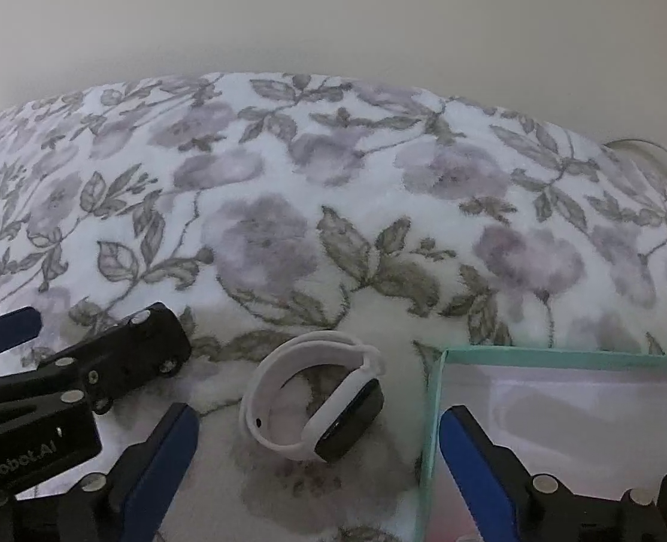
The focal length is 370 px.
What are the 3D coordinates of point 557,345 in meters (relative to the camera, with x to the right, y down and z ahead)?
(0.115, 0.035, 0.161)

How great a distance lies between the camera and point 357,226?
20.6cm

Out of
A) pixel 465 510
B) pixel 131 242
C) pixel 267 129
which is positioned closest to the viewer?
pixel 465 510

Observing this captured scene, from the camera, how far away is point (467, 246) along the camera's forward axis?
0.195 m

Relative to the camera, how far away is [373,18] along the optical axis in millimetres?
268

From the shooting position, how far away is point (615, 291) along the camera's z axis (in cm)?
17.6

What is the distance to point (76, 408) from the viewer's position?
79mm

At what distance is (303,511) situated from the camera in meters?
0.130

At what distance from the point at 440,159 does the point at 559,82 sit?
161 millimetres

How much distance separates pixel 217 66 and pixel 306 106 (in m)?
0.155

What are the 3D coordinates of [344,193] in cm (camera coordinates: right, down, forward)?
(0.7, -4.7, 22.0)

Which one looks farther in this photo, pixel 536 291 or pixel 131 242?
pixel 131 242

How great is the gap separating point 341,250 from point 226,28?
28.5 cm

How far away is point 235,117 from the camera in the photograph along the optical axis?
0.276 meters

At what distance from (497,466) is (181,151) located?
281 millimetres

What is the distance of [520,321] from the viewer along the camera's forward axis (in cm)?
16.8

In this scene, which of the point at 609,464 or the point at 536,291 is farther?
the point at 536,291

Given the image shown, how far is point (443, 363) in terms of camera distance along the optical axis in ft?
0.429

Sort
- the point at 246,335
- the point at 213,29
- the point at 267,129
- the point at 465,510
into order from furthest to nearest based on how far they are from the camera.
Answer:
the point at 213,29 > the point at 267,129 > the point at 246,335 > the point at 465,510

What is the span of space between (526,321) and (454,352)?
0.062 meters

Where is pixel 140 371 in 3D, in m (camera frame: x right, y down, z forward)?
(-0.091, 0.046, 0.152)

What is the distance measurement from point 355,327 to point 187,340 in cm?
8.1

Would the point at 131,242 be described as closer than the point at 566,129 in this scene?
Yes
